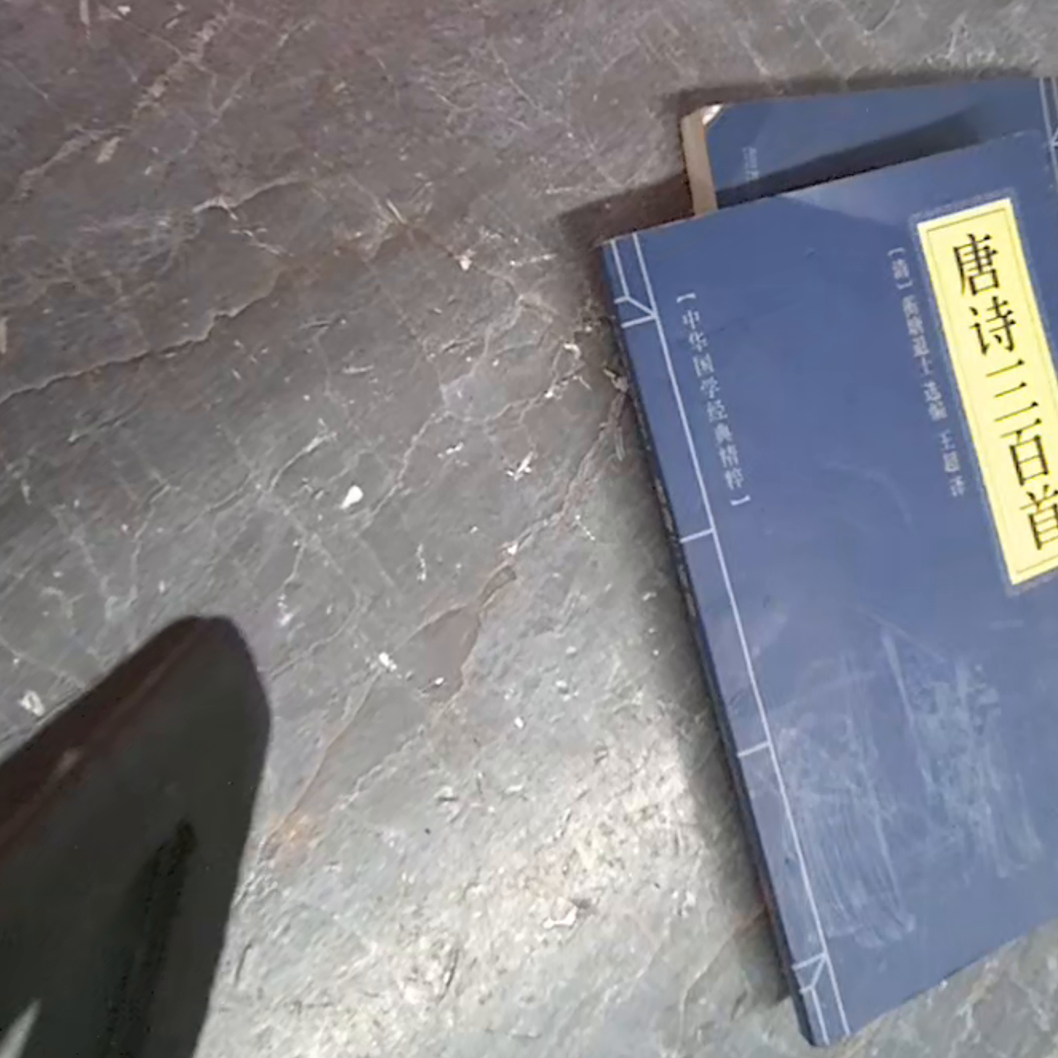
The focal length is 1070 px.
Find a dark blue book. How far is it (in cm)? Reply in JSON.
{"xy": [873, 393], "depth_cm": 27.0}
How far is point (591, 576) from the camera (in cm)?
27.0
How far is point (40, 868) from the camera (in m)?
0.07
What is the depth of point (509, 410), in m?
0.26
